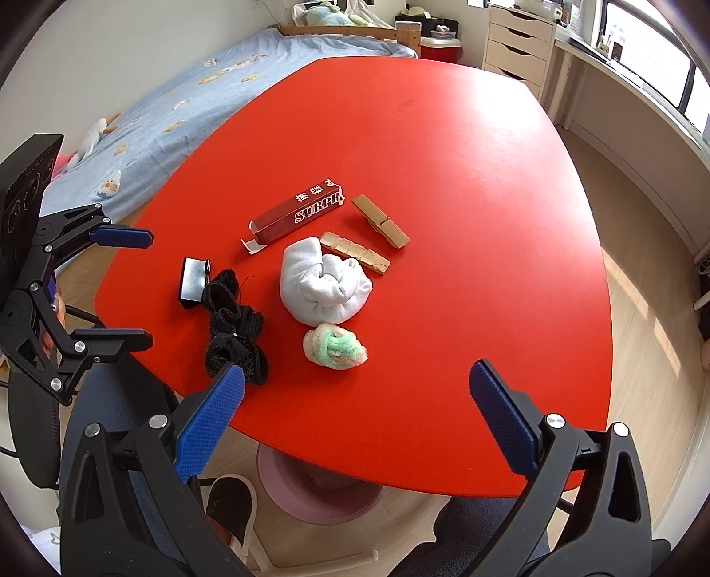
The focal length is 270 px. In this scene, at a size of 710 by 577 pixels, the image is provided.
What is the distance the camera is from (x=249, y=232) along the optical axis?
22.6cm

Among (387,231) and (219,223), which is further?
(219,223)

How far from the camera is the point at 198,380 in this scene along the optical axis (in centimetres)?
16.6

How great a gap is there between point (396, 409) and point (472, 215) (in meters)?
0.168

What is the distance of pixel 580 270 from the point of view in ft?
0.589

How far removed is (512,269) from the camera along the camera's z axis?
0.612 ft

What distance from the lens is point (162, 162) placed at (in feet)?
1.562

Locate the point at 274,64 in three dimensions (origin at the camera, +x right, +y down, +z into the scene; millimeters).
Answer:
(-302, -844, 740)

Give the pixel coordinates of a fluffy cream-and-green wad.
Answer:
(335,345)

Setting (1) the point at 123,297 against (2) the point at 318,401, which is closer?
(2) the point at 318,401

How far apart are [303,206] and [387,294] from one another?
0.099 m

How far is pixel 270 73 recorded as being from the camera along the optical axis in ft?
2.192

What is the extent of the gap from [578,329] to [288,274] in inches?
8.62

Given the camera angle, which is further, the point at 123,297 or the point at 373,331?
the point at 123,297

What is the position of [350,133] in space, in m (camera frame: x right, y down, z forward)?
(-0.005, -0.185, 0.289)

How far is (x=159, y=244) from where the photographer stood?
235mm

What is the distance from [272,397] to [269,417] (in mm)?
13

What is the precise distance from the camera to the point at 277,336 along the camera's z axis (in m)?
0.178
